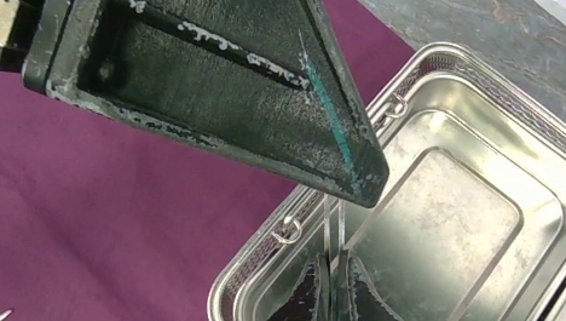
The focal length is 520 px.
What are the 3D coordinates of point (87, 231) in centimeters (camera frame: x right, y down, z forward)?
(-13.7, 5.1, 38.3)

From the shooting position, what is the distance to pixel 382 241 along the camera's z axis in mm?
371

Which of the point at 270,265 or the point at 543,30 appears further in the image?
the point at 543,30

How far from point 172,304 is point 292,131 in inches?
10.42

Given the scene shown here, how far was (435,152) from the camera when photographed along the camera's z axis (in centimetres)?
39.6

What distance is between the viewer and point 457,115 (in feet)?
1.30

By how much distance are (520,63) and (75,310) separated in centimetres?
39.7

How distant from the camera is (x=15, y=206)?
1.280 ft

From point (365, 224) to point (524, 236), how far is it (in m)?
0.12

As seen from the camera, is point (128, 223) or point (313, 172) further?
point (128, 223)

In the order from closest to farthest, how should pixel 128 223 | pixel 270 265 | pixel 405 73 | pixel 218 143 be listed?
pixel 218 143
pixel 270 265
pixel 405 73
pixel 128 223

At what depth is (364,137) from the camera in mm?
138

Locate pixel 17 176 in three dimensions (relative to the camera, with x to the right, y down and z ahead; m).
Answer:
(-0.189, 0.012, 0.398)

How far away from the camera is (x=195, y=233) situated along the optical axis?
0.38m

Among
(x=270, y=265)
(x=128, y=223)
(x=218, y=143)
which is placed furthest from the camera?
(x=128, y=223)

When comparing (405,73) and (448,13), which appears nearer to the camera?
(405,73)

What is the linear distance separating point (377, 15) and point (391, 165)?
0.14 m

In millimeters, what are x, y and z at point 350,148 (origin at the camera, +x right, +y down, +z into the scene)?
(18, -3, 137)

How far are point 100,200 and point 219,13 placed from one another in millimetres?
296

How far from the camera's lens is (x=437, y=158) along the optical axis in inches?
15.53

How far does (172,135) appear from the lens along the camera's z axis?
0.12 m

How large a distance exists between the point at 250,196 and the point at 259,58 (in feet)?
0.88

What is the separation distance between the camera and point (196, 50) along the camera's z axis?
0.13 metres
